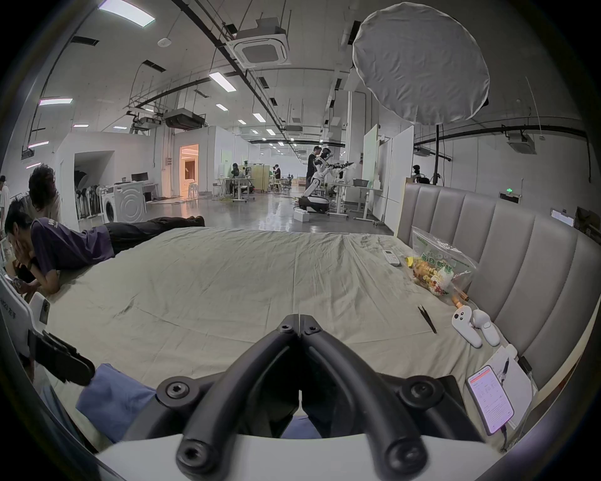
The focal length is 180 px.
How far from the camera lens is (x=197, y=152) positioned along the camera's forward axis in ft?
19.764

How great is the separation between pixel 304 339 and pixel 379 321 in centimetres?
38.8

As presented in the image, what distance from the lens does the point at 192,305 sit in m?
0.387

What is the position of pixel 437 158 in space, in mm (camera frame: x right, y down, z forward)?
(1049, -632, 1001)

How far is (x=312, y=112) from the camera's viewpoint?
248.67 inches

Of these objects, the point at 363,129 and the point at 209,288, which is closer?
the point at 209,288

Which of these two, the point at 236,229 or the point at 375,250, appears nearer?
the point at 375,250

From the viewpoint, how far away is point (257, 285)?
510mm

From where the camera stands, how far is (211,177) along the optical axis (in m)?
6.186

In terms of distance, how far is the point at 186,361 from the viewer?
0.239 meters

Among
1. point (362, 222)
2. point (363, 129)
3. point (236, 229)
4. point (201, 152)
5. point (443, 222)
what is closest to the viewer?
point (443, 222)

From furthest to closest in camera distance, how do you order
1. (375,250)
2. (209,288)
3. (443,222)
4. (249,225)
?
(249,225), (375,250), (443,222), (209,288)

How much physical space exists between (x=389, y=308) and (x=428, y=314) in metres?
0.121

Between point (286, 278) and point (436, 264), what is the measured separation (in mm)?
473

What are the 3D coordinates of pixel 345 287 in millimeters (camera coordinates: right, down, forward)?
(138, 142, 522)

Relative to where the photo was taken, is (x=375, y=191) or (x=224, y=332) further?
(x=375, y=191)

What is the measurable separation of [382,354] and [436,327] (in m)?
0.189

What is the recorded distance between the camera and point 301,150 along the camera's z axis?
21.934 ft

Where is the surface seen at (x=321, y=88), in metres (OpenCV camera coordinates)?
(0.783, -5.704, 5.011)

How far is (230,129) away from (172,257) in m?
7.996

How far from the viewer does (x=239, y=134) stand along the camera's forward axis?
651.6 cm

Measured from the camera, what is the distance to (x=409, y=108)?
2.557 feet

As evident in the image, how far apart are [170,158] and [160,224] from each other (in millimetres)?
7489
